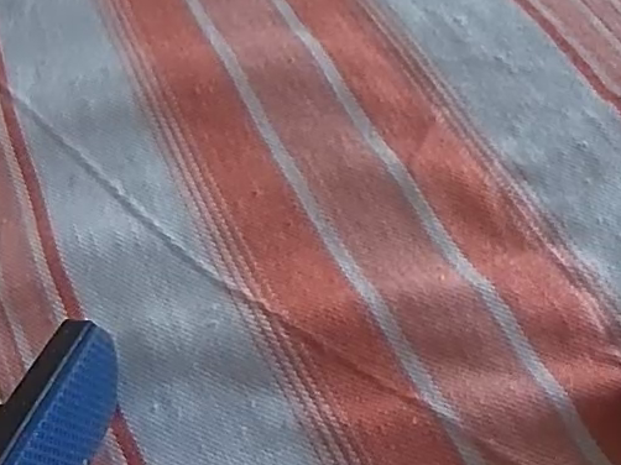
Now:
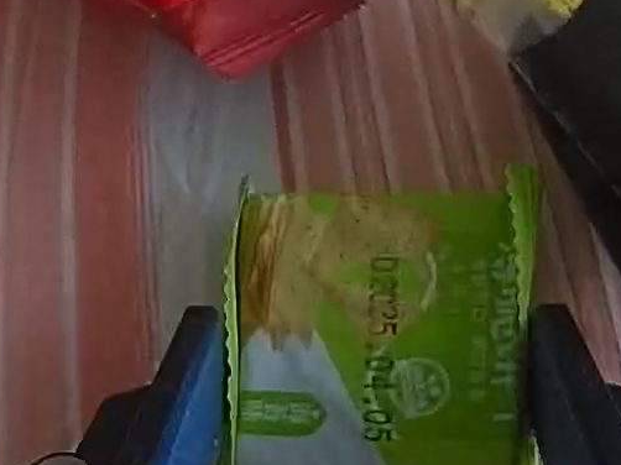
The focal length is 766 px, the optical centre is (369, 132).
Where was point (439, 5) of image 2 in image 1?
out of view
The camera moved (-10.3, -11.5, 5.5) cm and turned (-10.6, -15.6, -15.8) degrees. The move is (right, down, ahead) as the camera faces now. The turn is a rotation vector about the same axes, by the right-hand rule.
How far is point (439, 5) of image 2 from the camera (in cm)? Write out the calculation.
In image 1: out of view, so can't triangulate
Depth ≈ 15.8 cm
